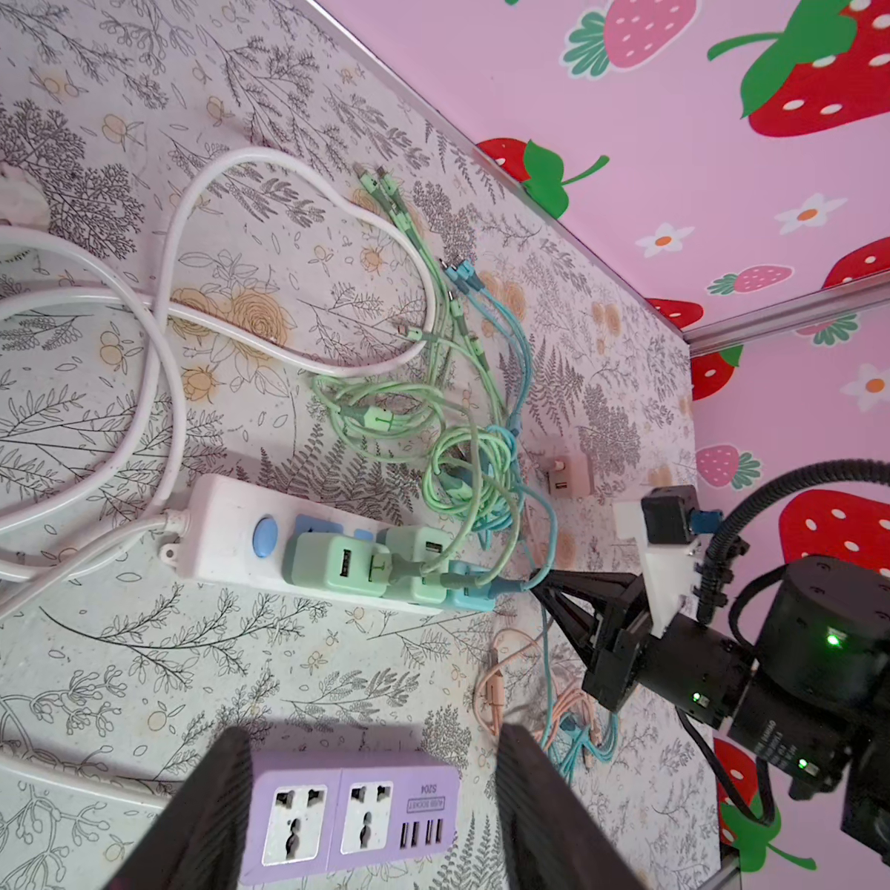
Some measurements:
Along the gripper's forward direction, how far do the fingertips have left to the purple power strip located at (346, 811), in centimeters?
The purple power strip located at (346, 811): 10.2 cm.
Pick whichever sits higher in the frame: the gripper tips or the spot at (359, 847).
The gripper tips are higher in the frame.
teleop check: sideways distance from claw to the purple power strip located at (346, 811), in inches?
My estimate is 0.7 in left.
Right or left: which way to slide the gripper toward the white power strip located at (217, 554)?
The answer is left.
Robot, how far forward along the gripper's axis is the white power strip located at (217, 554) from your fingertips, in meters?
Still 0.140 m.
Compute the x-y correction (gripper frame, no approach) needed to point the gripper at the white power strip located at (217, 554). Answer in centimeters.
Move the gripper 8.1 cm left and 6.3 cm down.
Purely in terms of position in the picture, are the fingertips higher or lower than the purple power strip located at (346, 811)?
The fingertips are higher in the picture.
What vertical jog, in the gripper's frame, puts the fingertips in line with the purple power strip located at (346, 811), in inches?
Move 7.8 in down.
